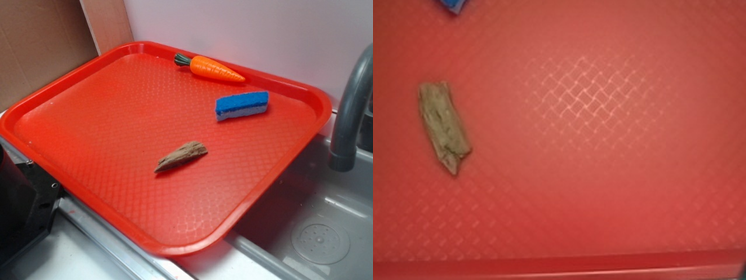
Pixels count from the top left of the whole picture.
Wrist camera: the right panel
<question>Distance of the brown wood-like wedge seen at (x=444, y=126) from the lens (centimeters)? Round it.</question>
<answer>29 cm</answer>
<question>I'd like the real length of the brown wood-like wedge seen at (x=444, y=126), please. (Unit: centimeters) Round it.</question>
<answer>6 cm</answer>
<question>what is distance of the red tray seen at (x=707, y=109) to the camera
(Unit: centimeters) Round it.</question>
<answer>30 cm</answer>
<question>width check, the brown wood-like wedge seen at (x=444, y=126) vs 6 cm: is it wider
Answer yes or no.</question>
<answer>no</answer>
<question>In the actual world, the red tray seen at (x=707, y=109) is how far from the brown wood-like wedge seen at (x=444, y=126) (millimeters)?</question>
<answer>183 mm</answer>
